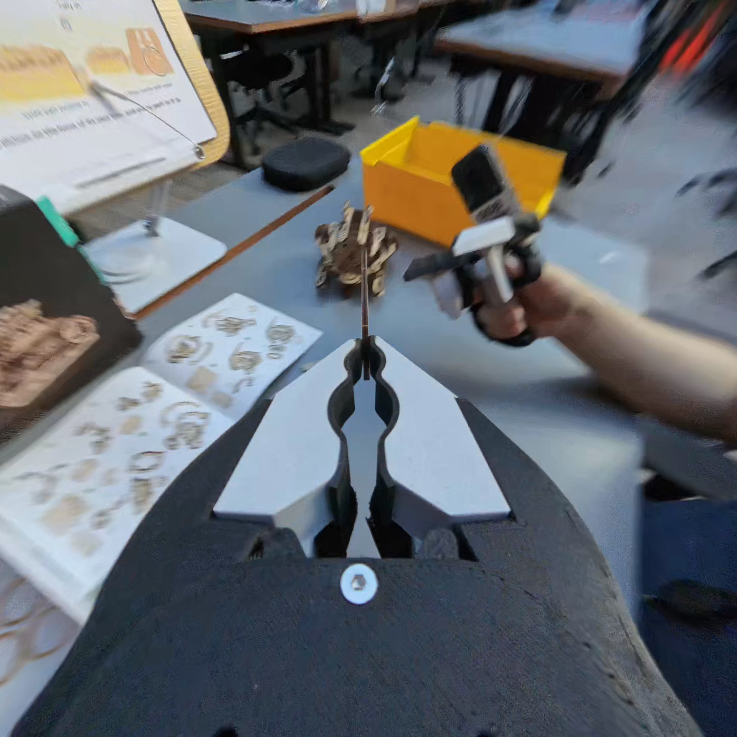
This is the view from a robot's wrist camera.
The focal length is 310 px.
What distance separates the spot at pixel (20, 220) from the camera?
It's about 22.2 cm away.
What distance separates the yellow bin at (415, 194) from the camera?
It's about 48.4 cm away.
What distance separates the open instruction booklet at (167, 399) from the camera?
It's about 31.1 cm away.
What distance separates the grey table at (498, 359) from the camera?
It's about 39.4 cm away.
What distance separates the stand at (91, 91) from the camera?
It's about 28.6 cm away.
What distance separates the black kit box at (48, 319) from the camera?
It's about 26.3 cm away.
